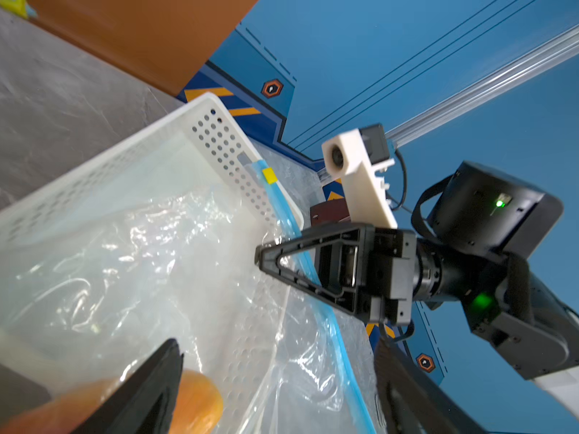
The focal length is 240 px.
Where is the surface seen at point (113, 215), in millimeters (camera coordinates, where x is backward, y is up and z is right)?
(-262, 2, -196)

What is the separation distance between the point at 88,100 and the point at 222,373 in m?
0.353

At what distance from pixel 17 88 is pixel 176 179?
0.174m

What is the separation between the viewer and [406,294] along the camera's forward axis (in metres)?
0.183

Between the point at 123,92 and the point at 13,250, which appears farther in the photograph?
the point at 123,92

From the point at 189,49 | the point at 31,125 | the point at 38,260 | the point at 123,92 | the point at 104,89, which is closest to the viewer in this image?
the point at 38,260

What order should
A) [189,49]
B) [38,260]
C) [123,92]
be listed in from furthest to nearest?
[189,49]
[123,92]
[38,260]

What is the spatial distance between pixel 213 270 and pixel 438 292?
0.274 m

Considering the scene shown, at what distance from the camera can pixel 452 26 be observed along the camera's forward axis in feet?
1.570

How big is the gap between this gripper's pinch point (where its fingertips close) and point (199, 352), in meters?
0.245

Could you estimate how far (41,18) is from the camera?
280 mm

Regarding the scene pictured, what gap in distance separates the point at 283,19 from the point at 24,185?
38.5 cm

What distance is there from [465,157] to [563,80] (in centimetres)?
24.3

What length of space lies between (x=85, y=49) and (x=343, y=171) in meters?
0.394

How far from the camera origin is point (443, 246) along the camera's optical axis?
0.801ft

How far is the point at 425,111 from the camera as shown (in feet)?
2.377

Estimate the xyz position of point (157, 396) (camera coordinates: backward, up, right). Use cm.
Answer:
(-7.7, -5.4, -4.2)

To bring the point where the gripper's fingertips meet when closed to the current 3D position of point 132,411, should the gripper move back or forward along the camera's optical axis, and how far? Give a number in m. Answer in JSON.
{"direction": "back", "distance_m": 0.032}

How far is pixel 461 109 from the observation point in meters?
0.696

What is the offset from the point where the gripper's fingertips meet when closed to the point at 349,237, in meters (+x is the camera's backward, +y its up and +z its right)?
(-0.103, 0.033, 0.052)

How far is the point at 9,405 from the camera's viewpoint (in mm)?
163

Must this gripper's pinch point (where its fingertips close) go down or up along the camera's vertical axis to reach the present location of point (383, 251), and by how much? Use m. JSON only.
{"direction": "up", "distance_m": 0.024}

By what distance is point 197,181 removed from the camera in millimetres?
380

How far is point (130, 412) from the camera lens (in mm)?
63

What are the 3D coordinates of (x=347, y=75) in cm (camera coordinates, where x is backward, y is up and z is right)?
(-51.7, 28.2, 12.2)

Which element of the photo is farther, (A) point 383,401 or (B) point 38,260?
(B) point 38,260

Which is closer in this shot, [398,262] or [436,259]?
[398,262]
